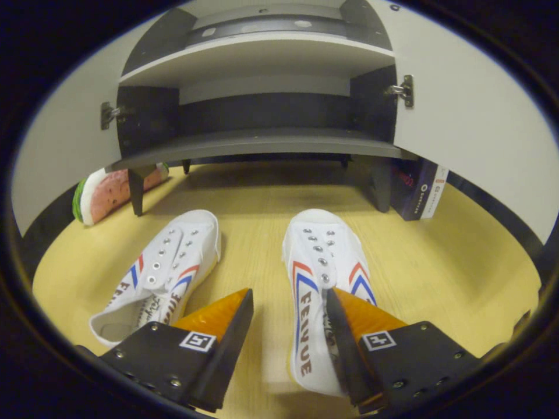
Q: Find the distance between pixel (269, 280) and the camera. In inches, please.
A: 7.4
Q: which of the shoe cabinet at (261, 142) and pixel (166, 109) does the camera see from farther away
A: pixel (166, 109)
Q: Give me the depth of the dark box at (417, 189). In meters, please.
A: 0.242
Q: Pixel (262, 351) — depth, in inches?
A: 4.5
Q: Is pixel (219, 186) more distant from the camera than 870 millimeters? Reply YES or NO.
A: NO
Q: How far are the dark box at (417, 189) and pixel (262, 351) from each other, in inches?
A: 12.7
